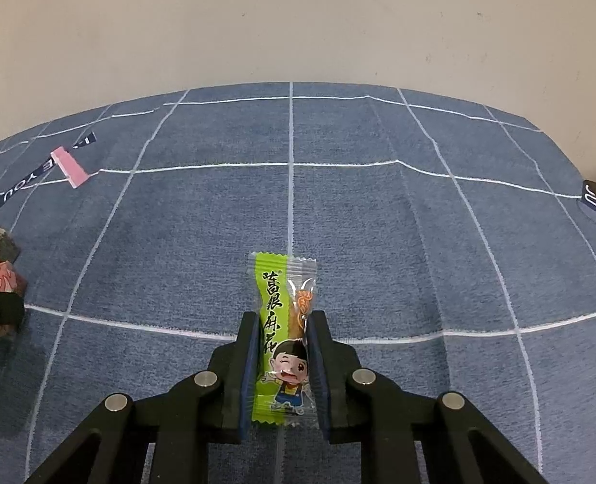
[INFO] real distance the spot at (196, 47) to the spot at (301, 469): 0.39 m
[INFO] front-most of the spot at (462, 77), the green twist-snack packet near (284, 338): The green twist-snack packet near (284, 338)
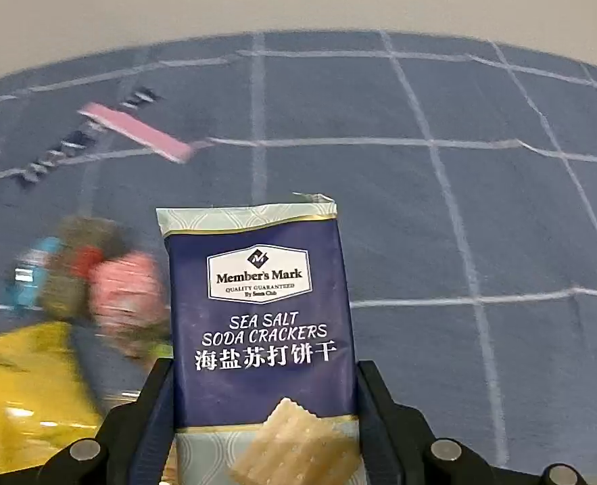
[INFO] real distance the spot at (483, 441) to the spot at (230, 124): 0.27 m
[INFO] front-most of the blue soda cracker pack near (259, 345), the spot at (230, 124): The blue soda cracker pack near (259, 345)
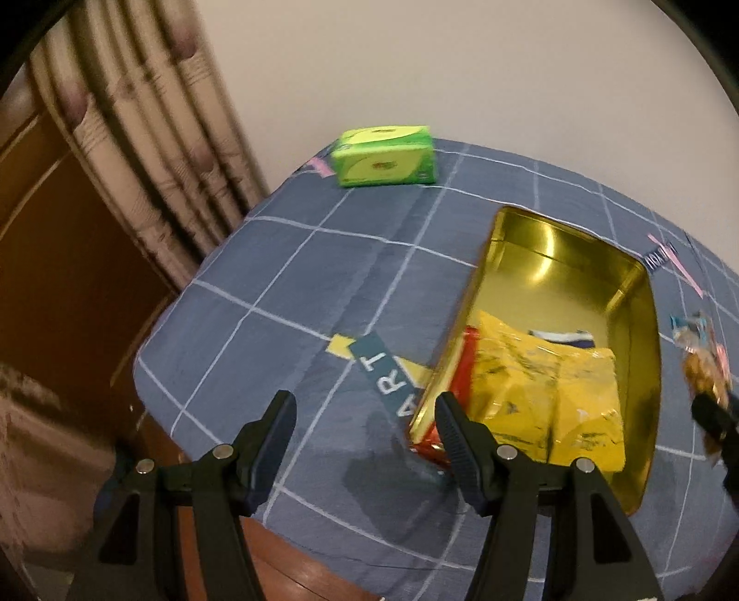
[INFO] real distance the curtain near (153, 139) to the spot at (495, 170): 0.73 m
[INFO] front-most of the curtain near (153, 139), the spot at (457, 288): The spot at (457, 288)
